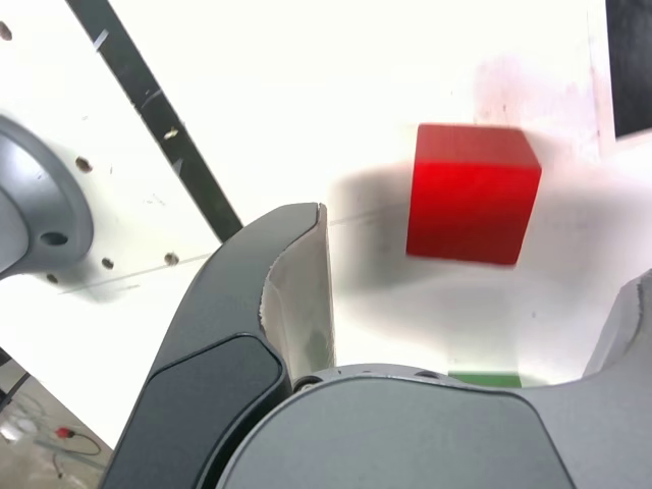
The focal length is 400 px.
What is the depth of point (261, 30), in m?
0.157
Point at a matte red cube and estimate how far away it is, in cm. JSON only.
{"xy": [476, 177], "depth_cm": 13.0}
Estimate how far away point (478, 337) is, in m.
0.219
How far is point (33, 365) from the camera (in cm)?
36.1
